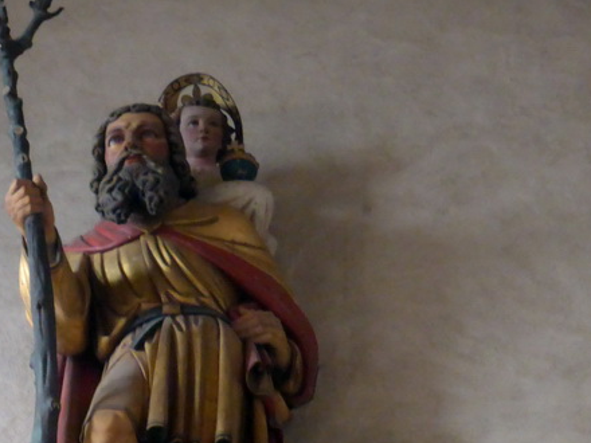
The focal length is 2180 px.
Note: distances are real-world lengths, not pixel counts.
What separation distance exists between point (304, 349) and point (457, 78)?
5.04 ft

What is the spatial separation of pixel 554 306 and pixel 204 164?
3.77 feet

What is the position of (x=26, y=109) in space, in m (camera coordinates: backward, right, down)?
(-7.34, -0.91, -0.38)

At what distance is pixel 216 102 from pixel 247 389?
120cm

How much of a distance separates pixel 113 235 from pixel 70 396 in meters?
0.54

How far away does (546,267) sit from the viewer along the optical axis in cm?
674

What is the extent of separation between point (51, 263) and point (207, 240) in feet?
1.80

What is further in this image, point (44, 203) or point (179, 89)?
point (179, 89)

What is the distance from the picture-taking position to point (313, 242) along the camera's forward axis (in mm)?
6896

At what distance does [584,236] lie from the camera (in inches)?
269

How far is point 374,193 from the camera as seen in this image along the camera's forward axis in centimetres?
704

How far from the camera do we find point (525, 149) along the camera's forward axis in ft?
23.3

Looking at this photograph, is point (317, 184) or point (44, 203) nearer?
point (44, 203)

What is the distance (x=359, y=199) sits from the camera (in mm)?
7026

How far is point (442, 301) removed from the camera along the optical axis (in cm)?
667

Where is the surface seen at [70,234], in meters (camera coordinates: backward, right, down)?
(-6.97, -0.72, 0.04)

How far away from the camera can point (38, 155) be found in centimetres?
724

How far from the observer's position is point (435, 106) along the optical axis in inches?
287

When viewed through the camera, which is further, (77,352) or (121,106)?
(121,106)

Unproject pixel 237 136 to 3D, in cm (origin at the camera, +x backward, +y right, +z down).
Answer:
(-688, -18, -27)

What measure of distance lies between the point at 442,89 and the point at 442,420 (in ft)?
4.74
